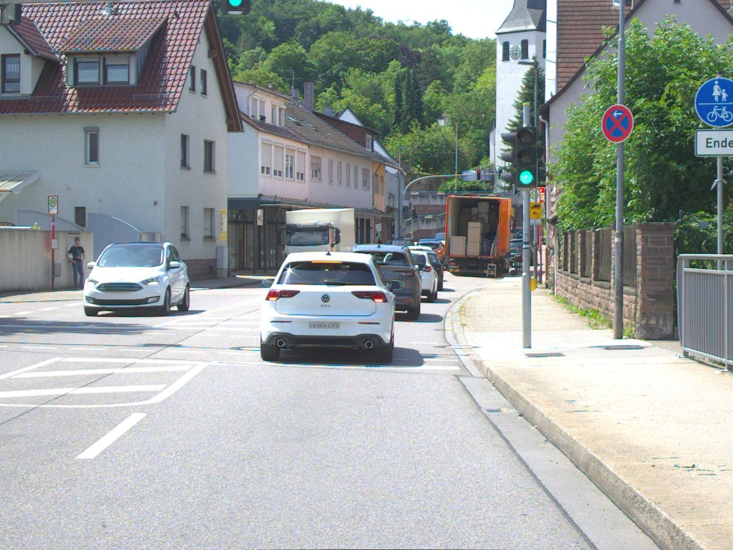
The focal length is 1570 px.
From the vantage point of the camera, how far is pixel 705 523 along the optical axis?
8.15 meters

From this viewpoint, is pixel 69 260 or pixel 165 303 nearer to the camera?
pixel 165 303

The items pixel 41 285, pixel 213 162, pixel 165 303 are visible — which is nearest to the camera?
pixel 165 303

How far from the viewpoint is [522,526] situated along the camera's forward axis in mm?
8854

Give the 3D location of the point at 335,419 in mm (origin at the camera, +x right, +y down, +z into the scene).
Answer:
(-277, 1282, 14079)

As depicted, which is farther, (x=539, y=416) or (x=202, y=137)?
(x=202, y=137)

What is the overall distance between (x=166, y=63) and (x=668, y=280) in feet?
139

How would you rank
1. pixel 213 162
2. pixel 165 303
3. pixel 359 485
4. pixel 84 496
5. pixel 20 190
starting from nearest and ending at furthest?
pixel 84 496
pixel 359 485
pixel 165 303
pixel 20 190
pixel 213 162

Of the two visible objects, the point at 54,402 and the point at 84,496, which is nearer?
the point at 84,496

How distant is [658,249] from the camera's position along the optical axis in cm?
2391

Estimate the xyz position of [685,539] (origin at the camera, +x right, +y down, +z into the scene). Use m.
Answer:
(1.60, 1.32, 7.88)

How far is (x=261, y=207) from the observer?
75637 millimetres

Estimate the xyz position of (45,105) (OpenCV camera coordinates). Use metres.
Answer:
(-12.81, -6.73, 62.67)

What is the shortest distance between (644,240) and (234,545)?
19081 mm

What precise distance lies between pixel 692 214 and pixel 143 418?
1469 cm

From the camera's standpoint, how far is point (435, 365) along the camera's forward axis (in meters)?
20.4

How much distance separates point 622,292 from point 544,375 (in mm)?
10946

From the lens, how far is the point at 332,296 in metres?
19.9

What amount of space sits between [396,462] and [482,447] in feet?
3.76

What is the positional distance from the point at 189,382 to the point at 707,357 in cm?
661

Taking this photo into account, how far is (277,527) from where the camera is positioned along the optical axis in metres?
8.74

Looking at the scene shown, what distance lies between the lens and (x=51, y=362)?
1934 cm

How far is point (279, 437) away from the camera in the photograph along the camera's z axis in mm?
12622
